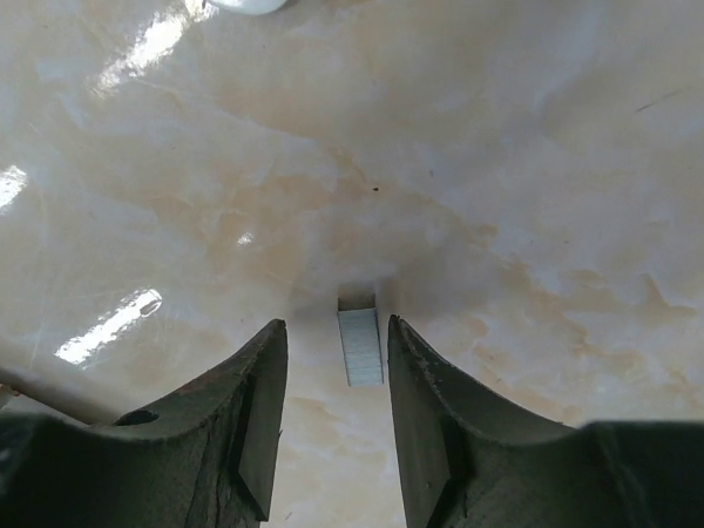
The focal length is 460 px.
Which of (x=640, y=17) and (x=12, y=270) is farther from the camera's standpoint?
(x=12, y=270)

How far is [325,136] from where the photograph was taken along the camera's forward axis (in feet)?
0.41

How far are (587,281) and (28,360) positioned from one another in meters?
0.20

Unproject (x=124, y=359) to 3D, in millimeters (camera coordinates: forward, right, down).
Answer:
(166, -83, 35)

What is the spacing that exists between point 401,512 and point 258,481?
0.15 metres

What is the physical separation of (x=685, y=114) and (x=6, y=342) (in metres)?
0.23

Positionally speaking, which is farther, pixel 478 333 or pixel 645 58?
pixel 478 333

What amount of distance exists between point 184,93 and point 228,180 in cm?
2.5

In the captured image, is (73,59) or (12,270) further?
(12,270)

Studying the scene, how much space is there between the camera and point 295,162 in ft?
0.42

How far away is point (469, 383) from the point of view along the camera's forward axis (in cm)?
9.4

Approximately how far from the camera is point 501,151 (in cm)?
12.7

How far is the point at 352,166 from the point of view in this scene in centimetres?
12.9

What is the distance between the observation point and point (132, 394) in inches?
6.90

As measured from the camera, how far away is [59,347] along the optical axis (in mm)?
163

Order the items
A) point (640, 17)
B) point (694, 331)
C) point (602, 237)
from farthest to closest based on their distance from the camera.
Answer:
point (694, 331) > point (602, 237) > point (640, 17)

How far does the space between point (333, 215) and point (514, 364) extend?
89 mm

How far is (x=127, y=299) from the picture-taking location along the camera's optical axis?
15.2cm

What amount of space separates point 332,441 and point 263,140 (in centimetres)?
12.7

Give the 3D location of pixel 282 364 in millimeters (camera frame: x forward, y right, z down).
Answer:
(134, -20, 29)

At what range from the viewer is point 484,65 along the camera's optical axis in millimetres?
115

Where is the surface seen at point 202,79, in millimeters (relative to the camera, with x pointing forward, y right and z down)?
(116, -38, -47)

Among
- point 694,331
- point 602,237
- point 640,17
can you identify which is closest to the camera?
point 640,17
